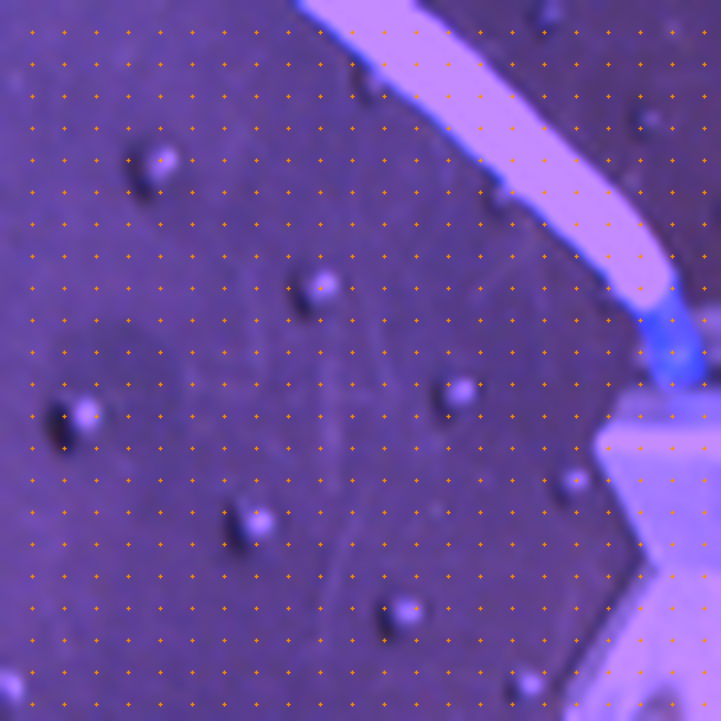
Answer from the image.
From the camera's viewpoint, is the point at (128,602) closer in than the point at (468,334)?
Yes.

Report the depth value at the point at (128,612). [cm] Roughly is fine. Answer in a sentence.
The point at (128,612) appears at a camera distance of 13 cm.

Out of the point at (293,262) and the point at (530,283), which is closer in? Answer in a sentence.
Of the point at (293,262) and the point at (530,283), the one in front from the camera's view is the point at (293,262).

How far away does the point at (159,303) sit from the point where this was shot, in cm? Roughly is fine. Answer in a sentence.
The image puts the point at (159,303) at a depth of 13 cm.

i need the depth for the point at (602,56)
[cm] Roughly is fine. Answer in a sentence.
Along the camera's viewing axis, the point at (602,56) is 18 cm out.

